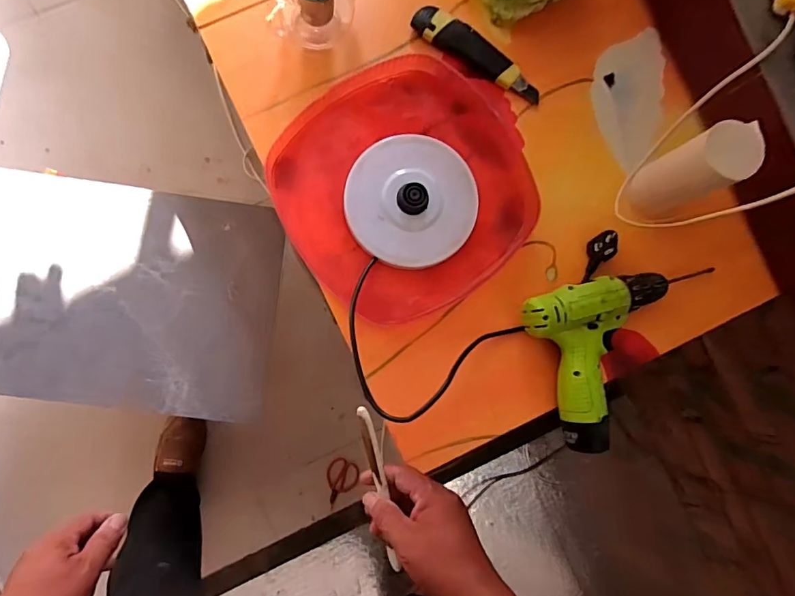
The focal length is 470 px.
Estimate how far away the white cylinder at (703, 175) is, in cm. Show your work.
Opposite edges: (624, 202), (762, 133)
True span ≈ 17.1 cm
Apparent span = √((762 − 624)² + (202 − 133)²) = 154 px
Distance = focal length × true span / apparent span = 470 × 17.1 / 154 = 52.2 cm
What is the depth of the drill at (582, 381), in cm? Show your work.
Opposite edges: (599, 276), (599, 454)
True span ≈ 21.0 cm
Apparent span = 454 − 276 = 178 px
Distance = focal length × true span / apparent span = 470 × 21.0 / 178 = 55.4 cm
